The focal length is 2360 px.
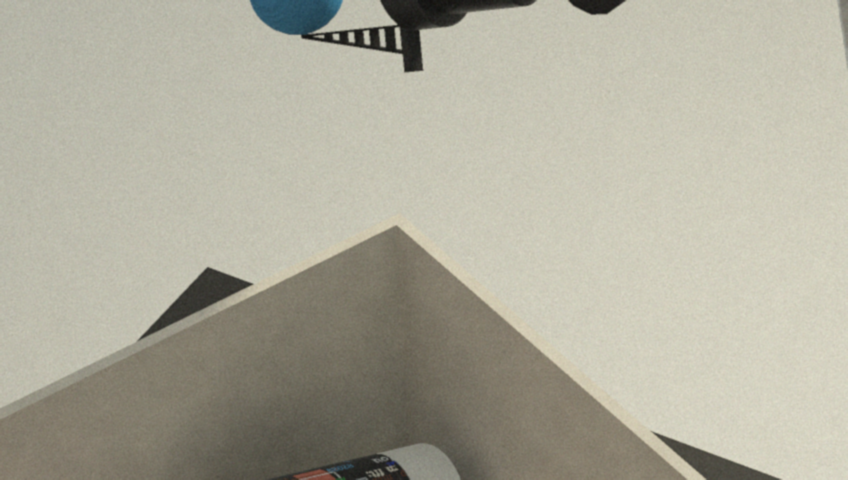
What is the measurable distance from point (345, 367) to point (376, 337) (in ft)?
0.098

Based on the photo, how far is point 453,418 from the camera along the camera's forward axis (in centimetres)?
163.0

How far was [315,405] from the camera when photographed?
162.7 centimetres

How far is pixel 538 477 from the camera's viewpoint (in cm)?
155.7

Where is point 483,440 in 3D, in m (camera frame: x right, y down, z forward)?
(0.040, 0.136, 1.604)

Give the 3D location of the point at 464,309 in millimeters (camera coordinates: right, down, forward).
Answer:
(27, 46, 1546)

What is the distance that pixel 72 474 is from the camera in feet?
4.968

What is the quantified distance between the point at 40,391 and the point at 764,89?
2.097 m

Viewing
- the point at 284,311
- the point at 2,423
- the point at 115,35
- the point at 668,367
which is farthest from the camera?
the point at 115,35

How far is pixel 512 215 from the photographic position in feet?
10.531

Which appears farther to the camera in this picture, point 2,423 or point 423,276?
point 423,276

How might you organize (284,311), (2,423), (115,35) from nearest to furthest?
(2,423), (284,311), (115,35)

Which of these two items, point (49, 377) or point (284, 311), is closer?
point (284, 311)

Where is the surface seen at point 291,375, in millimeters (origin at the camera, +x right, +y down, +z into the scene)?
(-90, 92, 1594)

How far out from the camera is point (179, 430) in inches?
61.20

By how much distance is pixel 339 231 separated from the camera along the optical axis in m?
3.195

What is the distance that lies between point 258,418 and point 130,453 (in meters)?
0.101

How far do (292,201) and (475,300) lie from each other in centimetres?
173.5

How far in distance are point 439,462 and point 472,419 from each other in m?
0.037

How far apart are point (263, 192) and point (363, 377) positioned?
1.639m

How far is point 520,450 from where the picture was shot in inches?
61.54

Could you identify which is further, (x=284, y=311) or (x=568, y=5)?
(x=568, y=5)

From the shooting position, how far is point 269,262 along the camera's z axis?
10.338 ft
